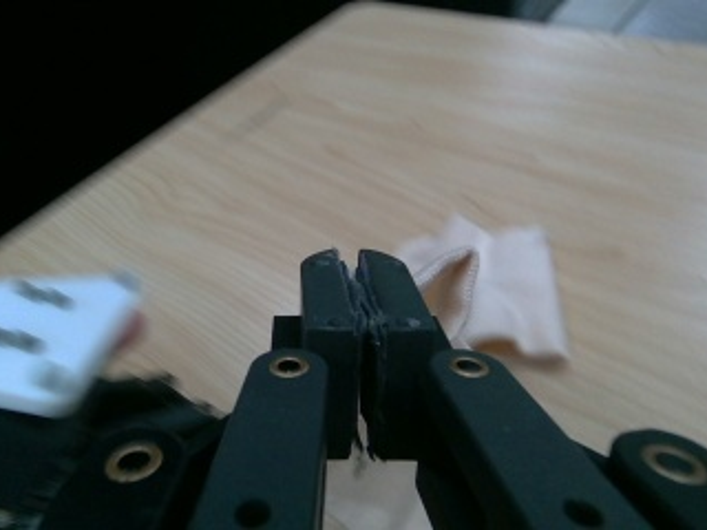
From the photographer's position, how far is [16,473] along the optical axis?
0.12 meters

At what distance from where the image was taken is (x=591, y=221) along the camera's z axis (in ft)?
0.97

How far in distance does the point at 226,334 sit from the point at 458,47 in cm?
35.2

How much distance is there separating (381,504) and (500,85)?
34.1 centimetres

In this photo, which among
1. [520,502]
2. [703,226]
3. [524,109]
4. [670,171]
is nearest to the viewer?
[520,502]

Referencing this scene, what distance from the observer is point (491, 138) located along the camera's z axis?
14.24 inches

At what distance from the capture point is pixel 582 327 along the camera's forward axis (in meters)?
0.25

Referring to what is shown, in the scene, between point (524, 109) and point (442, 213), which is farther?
point (524, 109)

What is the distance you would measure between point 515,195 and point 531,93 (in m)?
0.12

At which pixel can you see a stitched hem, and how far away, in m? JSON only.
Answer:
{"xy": [473, 277], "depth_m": 0.257}

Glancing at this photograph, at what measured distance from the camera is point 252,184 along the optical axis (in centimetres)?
36.2

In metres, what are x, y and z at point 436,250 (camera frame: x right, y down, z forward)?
(0.047, -0.008, 0.282)

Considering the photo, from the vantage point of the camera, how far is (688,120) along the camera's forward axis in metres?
0.35

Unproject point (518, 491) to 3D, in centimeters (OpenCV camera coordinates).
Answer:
(1.7, 2.3, 5.1)

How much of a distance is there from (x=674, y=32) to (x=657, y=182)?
0.21 meters

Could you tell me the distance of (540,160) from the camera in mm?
338

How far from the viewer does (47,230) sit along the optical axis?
1.173ft

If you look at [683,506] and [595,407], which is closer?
[683,506]
